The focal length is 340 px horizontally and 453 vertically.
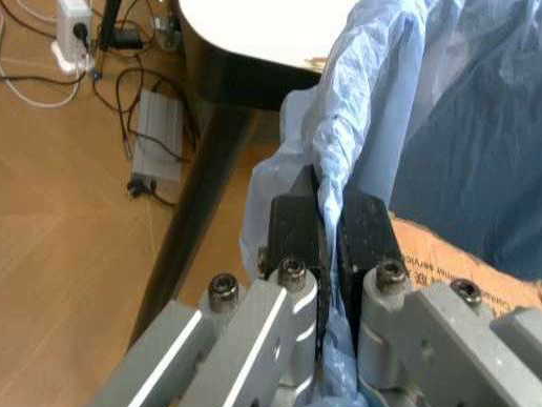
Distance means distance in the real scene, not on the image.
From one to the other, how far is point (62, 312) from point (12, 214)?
211 mm

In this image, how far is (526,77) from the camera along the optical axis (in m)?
0.195

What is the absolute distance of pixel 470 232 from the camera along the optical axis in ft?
0.781

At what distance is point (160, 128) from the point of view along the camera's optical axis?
1010mm

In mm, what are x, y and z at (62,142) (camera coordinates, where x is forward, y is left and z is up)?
(910, 539, 120)

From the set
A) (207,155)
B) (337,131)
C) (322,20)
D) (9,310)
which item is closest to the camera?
(337,131)

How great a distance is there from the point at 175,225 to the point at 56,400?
497 mm

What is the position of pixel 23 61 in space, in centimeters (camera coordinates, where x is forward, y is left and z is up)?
(95.7, 67.4, 29.2)

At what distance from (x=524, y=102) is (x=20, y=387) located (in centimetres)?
85.4

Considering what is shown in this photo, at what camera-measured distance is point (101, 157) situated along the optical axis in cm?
93.6

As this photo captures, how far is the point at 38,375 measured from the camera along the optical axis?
0.700 m

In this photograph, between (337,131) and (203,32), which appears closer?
(337,131)

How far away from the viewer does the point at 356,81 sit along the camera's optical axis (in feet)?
0.422

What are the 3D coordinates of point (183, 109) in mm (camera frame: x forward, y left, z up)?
(1105, 279, 226)

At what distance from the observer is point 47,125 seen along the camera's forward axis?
91.2 centimetres

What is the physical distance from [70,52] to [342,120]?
108.7cm

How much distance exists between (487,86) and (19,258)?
895mm

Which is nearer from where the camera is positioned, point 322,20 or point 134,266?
point 322,20

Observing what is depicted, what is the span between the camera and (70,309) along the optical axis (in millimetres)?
768

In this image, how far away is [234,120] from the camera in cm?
32.4

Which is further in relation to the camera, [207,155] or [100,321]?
[100,321]

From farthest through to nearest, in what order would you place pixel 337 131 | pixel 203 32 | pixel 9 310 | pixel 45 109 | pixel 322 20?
pixel 45 109 → pixel 9 310 → pixel 322 20 → pixel 203 32 → pixel 337 131

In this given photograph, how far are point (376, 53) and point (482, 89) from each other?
0.115 metres
